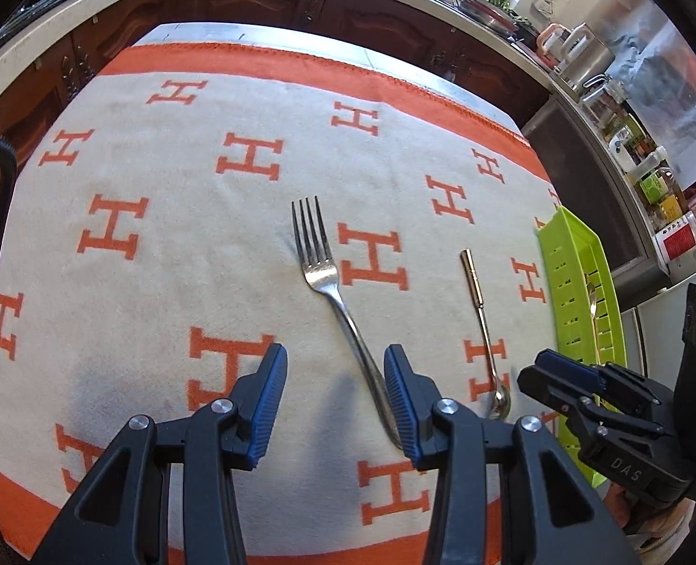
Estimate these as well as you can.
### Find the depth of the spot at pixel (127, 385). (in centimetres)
Close to 11.0cm.

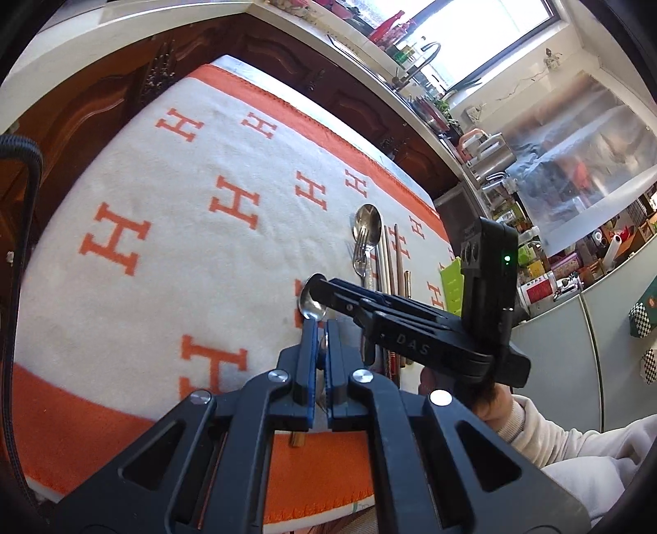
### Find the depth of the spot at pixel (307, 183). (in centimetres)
Close to 29.8cm.

